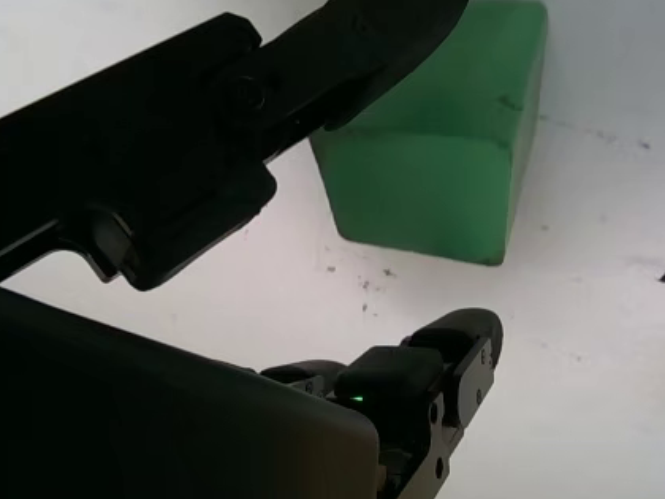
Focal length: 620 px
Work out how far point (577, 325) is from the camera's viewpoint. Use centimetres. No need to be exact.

That's 27 centimeters.

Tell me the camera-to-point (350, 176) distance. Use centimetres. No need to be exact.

Approximately 15 centimeters.

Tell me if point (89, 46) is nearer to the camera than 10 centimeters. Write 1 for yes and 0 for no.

0

